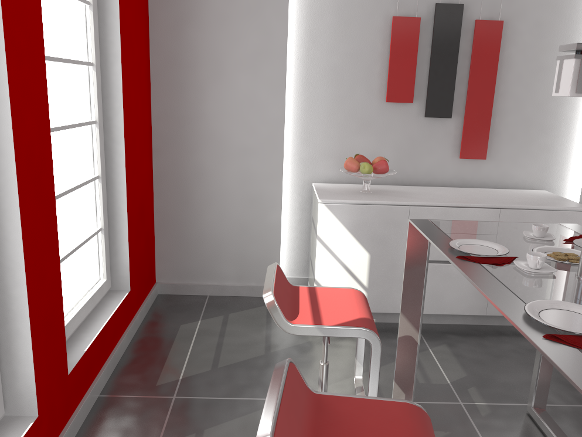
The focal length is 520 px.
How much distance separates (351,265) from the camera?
350 cm

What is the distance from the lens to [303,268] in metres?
4.22

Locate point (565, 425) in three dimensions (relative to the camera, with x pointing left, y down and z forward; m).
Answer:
(-1.36, 1.03, 2.58)

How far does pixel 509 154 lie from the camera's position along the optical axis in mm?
4037

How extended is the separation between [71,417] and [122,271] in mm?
1065

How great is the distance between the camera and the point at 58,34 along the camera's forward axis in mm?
2390

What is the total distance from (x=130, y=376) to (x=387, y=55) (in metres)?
2.79

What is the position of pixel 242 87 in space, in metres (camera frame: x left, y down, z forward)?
(0.34, -0.92, 3.66)

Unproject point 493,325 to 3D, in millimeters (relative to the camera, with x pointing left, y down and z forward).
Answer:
(-1432, 757, 3679)

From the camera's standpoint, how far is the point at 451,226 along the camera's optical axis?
91.5 inches

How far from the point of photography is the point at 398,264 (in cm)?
351

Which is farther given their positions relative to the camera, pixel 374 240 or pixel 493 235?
pixel 374 240

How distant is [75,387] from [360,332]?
1402 millimetres

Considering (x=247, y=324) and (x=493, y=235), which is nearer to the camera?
(x=493, y=235)

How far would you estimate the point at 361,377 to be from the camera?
7.70 ft

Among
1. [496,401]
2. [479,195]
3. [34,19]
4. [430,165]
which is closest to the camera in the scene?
[34,19]

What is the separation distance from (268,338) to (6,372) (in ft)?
5.53

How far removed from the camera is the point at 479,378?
298cm

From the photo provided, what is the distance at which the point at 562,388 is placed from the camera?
2.91m

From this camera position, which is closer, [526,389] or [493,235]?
[493,235]

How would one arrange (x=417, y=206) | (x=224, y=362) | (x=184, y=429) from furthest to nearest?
(x=417, y=206) > (x=224, y=362) > (x=184, y=429)

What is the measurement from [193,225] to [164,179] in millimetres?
399

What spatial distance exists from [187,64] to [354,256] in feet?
5.76
